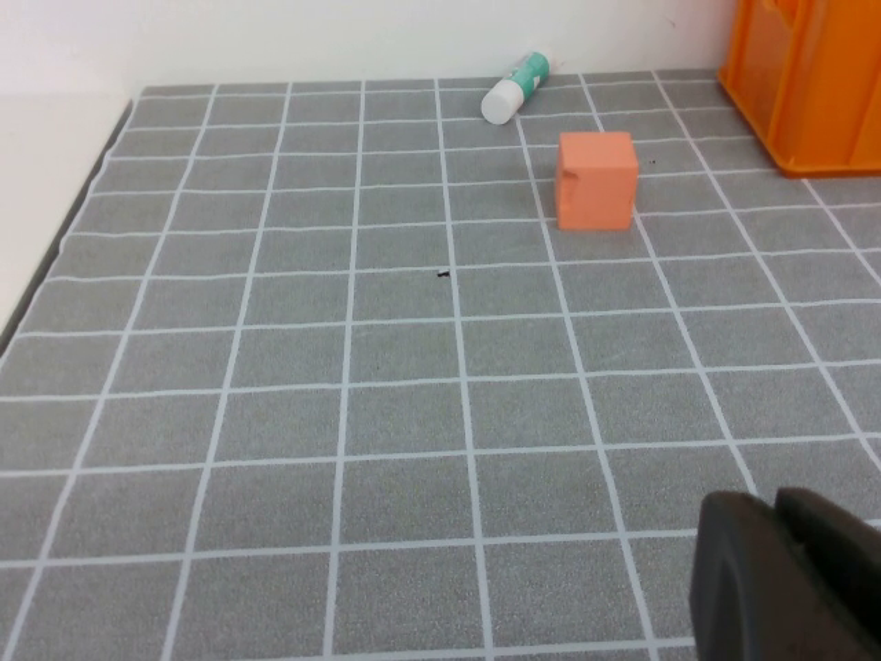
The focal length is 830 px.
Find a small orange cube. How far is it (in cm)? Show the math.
Location: (598, 165)
Edges: (597, 132), (597, 229)
Size in the image = 229 - 132 = 97 px
Physical size ~ 5.0 cm
Depth = focal length * physical size / size in the image = 830 * 5.0 / 97 = 42.8 cm
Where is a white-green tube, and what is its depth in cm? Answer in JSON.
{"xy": [512, 90], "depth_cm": 53.2}
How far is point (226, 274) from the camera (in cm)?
41.3
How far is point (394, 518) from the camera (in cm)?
29.5
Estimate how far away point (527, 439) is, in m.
0.322
